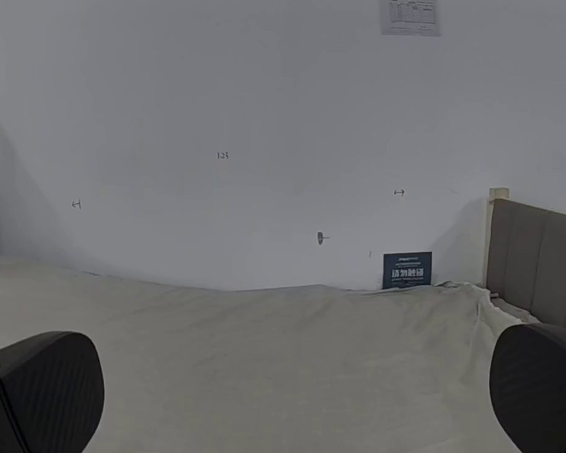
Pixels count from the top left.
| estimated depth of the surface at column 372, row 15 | 1025 millimetres. |
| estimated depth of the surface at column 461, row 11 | 982 millimetres. |
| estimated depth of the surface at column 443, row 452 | 440 millimetres. |
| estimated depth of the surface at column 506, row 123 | 1048 millimetres. |
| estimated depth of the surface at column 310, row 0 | 1037 millimetres. |
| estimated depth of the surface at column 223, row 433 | 525 millimetres. |
